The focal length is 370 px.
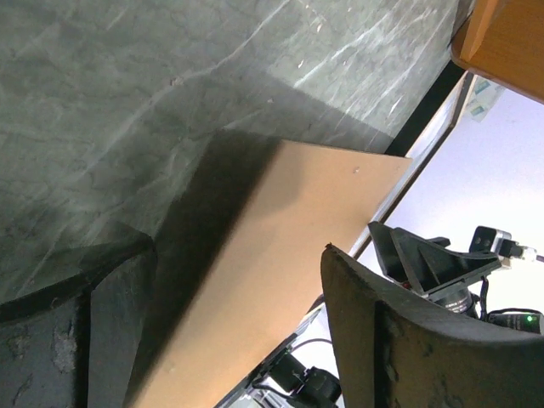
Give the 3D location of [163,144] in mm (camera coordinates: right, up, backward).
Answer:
(-36, 19, -119)

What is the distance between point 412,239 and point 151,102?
396 mm

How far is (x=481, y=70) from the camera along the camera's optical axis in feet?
1.138

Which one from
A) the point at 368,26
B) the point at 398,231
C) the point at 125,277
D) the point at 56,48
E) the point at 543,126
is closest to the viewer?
the point at 56,48

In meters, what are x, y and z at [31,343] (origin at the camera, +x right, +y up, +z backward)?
(-0.045, -0.026, -0.064)

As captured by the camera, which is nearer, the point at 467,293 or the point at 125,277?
the point at 125,277

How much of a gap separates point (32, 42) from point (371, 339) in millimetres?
98

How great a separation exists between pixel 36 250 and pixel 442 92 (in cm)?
41.9

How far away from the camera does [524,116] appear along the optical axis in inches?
34.14

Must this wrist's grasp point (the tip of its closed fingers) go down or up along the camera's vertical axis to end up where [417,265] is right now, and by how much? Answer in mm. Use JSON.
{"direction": "down", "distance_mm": 54}

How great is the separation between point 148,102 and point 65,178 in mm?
31

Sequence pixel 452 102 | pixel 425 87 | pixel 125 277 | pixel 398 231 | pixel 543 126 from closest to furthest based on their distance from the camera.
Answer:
pixel 125 277
pixel 425 87
pixel 398 231
pixel 452 102
pixel 543 126

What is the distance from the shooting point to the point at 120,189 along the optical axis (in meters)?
0.115

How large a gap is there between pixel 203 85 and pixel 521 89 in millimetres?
333

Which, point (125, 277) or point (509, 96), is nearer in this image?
point (125, 277)

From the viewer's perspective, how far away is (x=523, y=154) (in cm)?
86.4

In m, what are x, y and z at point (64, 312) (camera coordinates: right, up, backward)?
(-0.045, -0.024, -0.077)

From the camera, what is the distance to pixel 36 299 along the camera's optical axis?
8.2cm

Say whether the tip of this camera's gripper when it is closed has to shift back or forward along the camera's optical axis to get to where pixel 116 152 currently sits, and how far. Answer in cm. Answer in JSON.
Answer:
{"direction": "back", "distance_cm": 4.4}

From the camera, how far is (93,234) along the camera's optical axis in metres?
0.117

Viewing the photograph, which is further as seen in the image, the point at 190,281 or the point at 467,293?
the point at 467,293

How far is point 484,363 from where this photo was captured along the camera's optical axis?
1.91 inches

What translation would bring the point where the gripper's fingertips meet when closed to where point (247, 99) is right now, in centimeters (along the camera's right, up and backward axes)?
(0.6, 5.9, 0.6)

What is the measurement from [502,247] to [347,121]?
0.355m

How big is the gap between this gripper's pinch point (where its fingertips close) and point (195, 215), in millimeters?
28

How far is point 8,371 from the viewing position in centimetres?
5.9

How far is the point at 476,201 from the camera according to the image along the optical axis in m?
0.895
